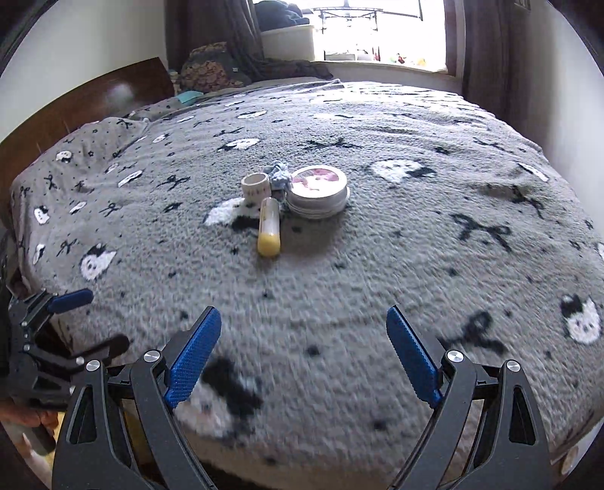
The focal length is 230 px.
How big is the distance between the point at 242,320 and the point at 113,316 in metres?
0.151

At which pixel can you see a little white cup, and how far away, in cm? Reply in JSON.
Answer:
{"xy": [256, 187], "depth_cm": 25.2}

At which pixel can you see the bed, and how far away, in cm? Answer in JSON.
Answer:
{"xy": [378, 264], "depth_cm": 18.4}

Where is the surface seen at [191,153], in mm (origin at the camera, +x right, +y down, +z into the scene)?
(-245, -213, 451)

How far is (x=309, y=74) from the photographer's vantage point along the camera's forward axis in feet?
4.037

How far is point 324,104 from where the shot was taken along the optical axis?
57.1 cm

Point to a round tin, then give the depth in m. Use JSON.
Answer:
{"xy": [318, 191], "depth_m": 0.224}

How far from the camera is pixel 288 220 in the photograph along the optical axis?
0.240 meters

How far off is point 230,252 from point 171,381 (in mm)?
162

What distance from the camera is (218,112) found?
0.710 metres

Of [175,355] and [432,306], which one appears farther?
[432,306]

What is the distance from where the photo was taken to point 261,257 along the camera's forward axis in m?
0.207

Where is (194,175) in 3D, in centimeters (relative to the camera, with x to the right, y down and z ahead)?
(-18.9, -13.0, 36.7)

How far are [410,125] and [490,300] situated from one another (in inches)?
16.87

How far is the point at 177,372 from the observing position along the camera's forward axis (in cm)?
6.7

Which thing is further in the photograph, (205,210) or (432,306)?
(205,210)

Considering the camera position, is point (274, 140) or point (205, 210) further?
point (274, 140)

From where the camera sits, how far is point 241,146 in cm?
41.4

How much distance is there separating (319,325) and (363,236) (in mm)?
95

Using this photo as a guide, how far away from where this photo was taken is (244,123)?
1.765 ft

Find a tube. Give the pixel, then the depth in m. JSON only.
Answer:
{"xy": [269, 228], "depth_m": 0.212}
